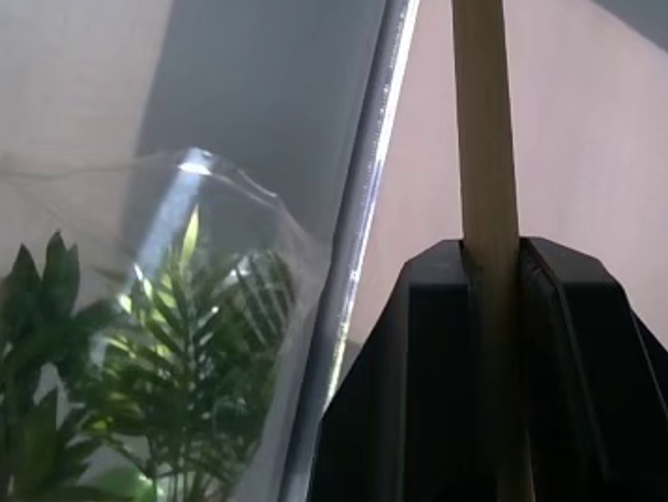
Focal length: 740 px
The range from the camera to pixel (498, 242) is 91 mm.
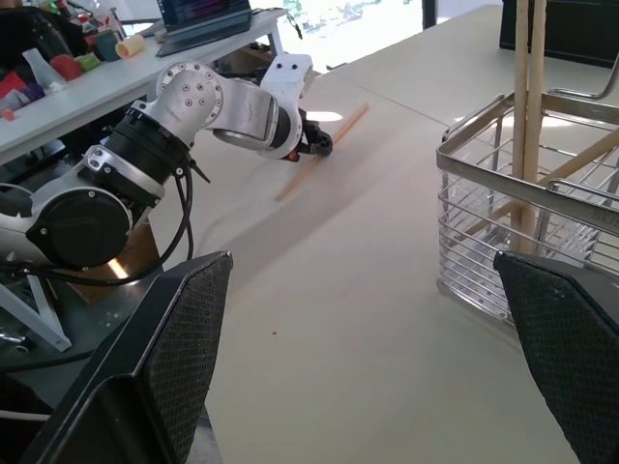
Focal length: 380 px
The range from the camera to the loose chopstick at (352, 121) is 567 mm.
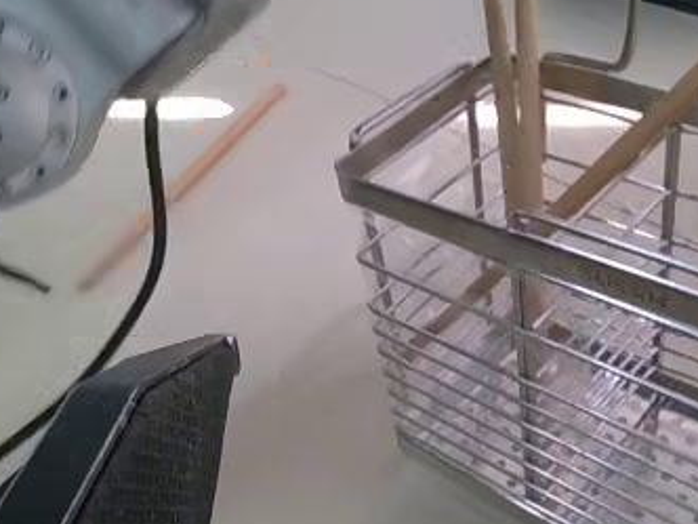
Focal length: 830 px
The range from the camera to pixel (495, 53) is 266 mm.
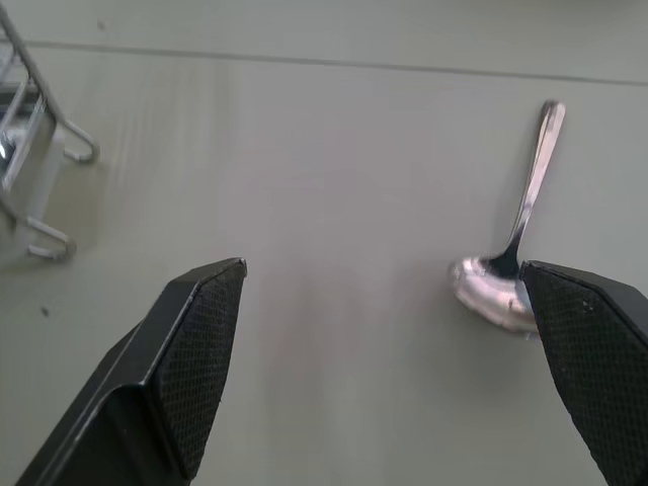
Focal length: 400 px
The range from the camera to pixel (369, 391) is 136 mm.
